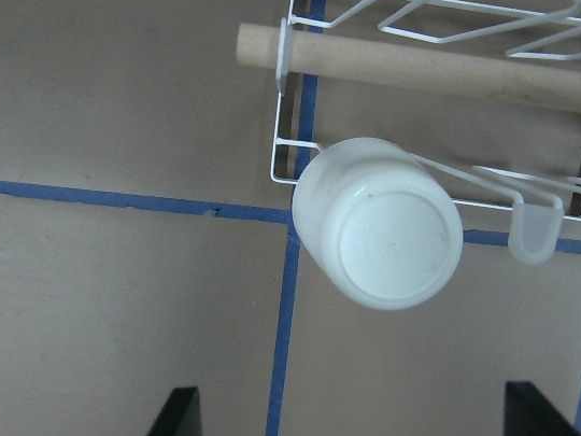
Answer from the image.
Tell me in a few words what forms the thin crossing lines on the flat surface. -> Strips of blue tape
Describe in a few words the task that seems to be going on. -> Putting a cup on a rack
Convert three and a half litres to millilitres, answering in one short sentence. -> Three and a half litres is 3,500 millilitres.
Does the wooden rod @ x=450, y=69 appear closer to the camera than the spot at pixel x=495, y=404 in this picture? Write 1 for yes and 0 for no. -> 1
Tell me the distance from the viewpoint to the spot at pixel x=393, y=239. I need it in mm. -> 192
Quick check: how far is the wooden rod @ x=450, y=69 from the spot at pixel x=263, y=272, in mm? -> 229
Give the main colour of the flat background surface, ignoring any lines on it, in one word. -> Grey
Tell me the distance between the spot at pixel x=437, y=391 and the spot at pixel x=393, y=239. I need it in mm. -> 235
